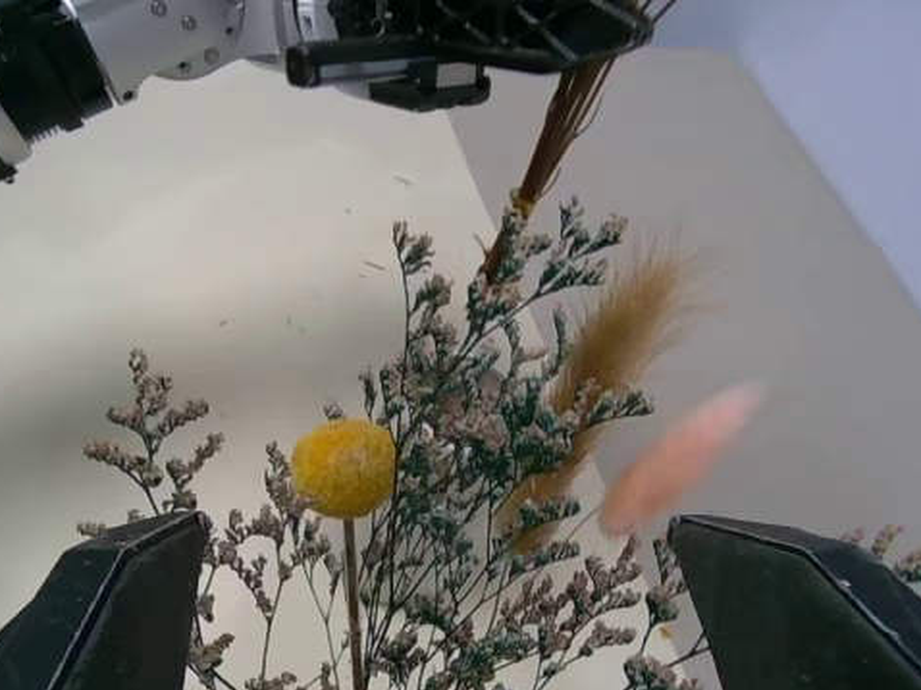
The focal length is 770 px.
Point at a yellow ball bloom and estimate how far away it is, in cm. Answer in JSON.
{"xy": [343, 461], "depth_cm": 16.1}
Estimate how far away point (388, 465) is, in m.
0.165
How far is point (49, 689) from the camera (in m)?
0.061
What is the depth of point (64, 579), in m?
0.074
